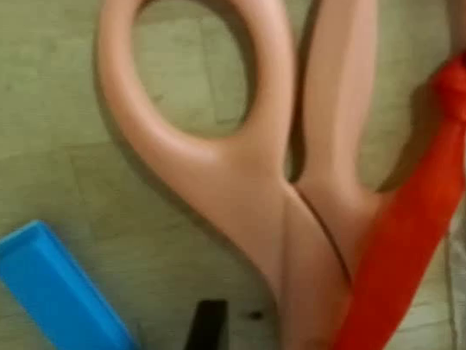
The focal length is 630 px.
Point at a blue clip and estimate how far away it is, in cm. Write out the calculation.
Pixel: (51, 286)
Edges: (41, 328), (94, 287)
Span in the image = sqrt((94 - 41)^2 + (328 - 287)^2) = 67 px
Actual span ≈ 1.6 cm
Distance = focal length * actual span / span in the image = 630 * 1.6 / 67 = 15.0 cm
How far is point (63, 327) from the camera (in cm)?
15.0
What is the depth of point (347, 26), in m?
0.135
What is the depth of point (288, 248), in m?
0.154
